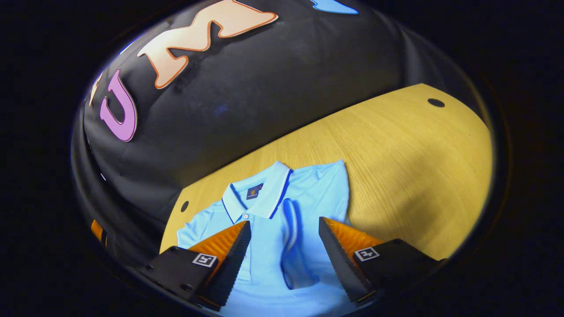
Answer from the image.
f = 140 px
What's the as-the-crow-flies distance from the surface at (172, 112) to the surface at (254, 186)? 31 centimeters
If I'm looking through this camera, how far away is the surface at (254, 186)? 28 centimeters
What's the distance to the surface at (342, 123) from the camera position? 29 centimeters
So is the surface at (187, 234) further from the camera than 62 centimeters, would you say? no
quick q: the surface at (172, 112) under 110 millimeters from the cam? no
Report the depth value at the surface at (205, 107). 28 centimeters
